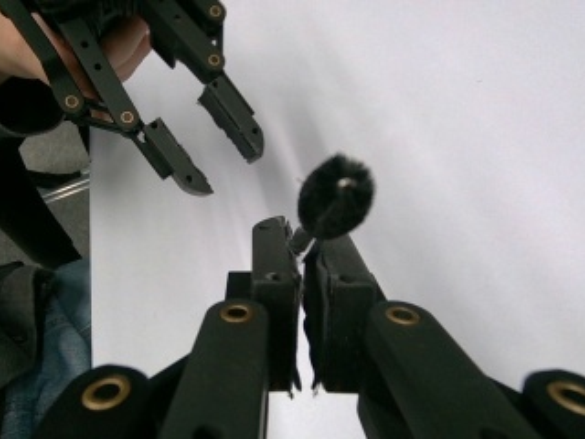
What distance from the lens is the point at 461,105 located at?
0.286 meters

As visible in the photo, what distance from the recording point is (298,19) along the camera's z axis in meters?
0.379

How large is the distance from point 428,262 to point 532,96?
142 mm

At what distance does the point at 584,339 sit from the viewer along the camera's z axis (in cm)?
19.6

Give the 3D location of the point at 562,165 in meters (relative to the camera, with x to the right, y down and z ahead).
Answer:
(0.156, -0.031, 0.246)

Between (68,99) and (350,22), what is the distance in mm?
274

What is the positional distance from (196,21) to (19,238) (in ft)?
1.396

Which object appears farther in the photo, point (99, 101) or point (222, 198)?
point (222, 198)

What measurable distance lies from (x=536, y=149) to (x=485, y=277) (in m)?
0.093

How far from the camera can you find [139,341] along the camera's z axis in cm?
24.1

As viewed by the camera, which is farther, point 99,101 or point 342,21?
point 342,21

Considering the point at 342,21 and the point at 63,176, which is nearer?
the point at 342,21

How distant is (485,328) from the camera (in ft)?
0.679

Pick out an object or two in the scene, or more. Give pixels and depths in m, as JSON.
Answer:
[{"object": "black brush", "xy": [335, 205], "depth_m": 0.074}]

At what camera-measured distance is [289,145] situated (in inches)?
11.80

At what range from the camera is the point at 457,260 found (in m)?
0.228

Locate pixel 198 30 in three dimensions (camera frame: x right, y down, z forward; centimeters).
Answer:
(-4.4, -8.8, 18.2)

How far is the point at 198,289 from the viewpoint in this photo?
0.251m
